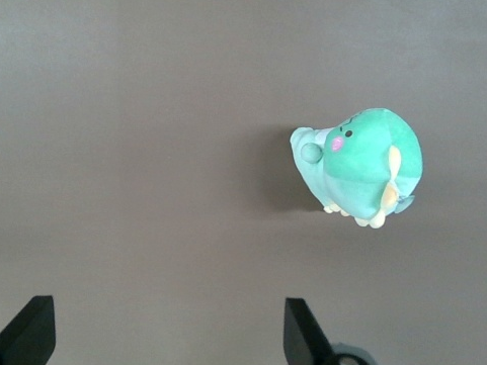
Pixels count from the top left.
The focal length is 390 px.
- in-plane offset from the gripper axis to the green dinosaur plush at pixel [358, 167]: 18.2 cm right, then 2.8 cm up
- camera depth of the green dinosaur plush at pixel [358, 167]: 41.3 cm
